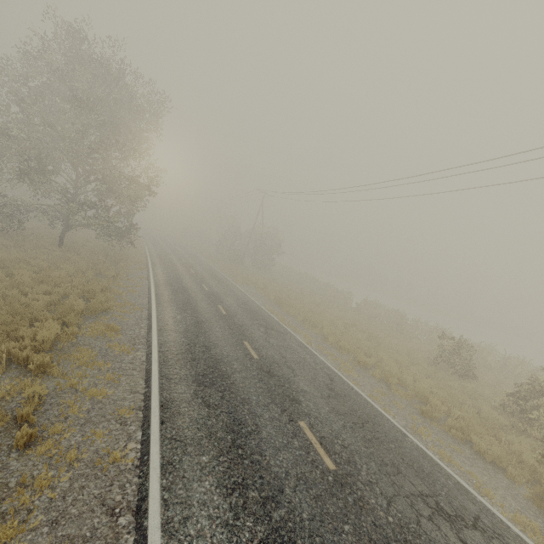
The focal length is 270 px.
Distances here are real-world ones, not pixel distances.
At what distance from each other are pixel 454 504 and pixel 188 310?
39.0 feet

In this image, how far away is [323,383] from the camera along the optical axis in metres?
9.94

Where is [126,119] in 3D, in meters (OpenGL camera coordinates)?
(-9.16, 9.59, -17.09)

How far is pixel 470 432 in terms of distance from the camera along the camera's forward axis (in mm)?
9188

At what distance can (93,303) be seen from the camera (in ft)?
38.9

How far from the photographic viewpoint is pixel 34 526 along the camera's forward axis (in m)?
3.81

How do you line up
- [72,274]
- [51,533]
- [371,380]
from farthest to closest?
[72,274]
[371,380]
[51,533]

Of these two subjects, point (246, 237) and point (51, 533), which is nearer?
point (51, 533)

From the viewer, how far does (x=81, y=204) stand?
17.4 meters

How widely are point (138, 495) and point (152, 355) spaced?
472 cm

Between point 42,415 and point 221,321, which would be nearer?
point 42,415

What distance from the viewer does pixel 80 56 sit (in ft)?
48.3

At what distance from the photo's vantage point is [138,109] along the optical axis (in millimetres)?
19172

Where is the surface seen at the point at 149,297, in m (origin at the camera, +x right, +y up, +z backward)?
(-6.73, -1.37, -14.91)

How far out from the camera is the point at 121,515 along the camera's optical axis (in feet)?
13.8

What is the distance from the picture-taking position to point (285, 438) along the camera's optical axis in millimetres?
6512

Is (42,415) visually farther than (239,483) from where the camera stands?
Yes

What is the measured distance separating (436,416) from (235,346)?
788cm

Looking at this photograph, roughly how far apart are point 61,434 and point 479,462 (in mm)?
11000

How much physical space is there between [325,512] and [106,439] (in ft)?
14.6

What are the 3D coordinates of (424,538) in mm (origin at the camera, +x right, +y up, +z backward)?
(2756, -4814, -4914)

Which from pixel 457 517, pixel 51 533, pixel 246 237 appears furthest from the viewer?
pixel 246 237

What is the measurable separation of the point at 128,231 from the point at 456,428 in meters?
24.4
